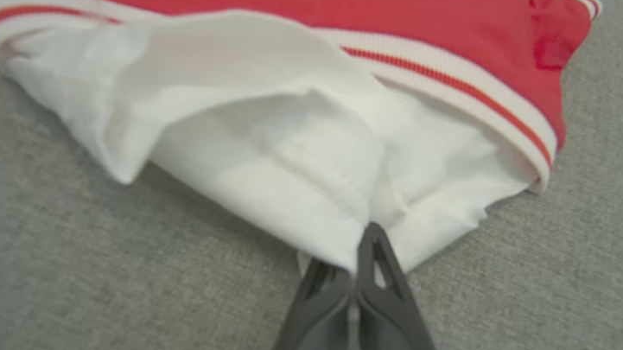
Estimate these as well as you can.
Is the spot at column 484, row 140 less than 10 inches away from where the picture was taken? Yes
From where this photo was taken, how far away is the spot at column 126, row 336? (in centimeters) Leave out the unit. 8.4
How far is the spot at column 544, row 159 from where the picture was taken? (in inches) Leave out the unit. 4.3
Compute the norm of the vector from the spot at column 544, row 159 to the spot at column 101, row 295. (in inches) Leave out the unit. 4.4
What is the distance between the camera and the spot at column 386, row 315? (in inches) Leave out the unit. 2.8
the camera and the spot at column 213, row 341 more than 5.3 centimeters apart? Yes
